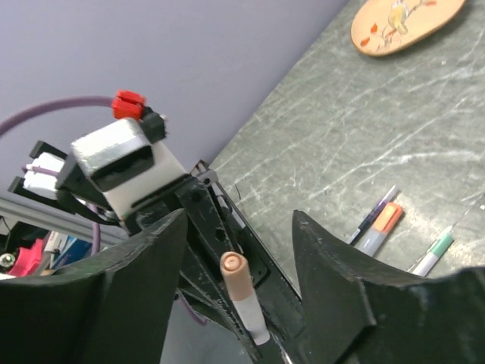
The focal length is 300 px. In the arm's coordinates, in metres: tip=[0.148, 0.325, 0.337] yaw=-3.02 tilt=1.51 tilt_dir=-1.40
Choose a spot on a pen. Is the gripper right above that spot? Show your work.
Pen: pixel (391, 214)
Spot straight below the gripper: (416, 319)
Error right in the image ≈ 0.011 m (measured in the arm's xy plane; from this camera angle, the point appears left of the landing spot)
Error up in the image ≈ 0.131 m
Image right, in the arm's axes = (cos(yaw), sin(yaw)) = (cos(-3.02), sin(-3.02)) = (-0.993, -0.121)
Image up, in the arm's axes = (-sin(yaw), cos(yaw)) = (0.121, -0.993)
Move = error right · image right + error up · image up = 0.011 · (-0.993, -0.121) + 0.131 · (0.121, -0.993) = (0.005, -0.131) m
Target = tip + move = (0.148, 0.325) + (0.005, -0.131) = (0.153, 0.194) m
Length of the move = √(0.005² + (-0.131)²) = 0.131 m
Lined up (within 0.02 m)? 0.131 ≥ 0.02, so no
